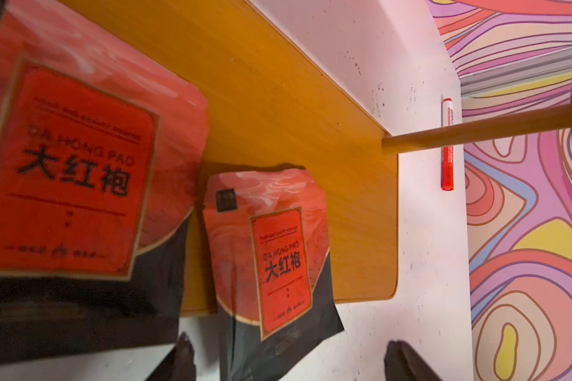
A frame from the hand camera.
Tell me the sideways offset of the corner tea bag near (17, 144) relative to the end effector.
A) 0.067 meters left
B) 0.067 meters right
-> A)
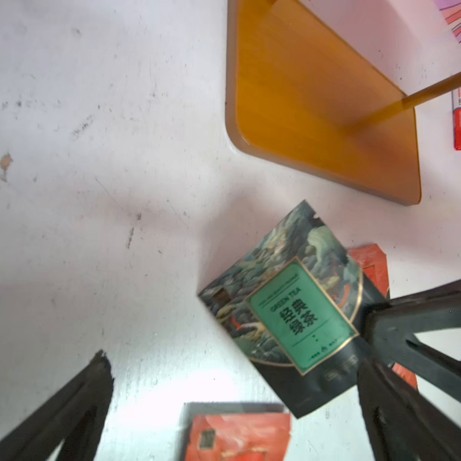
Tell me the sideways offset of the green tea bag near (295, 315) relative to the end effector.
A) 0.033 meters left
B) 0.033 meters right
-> B)
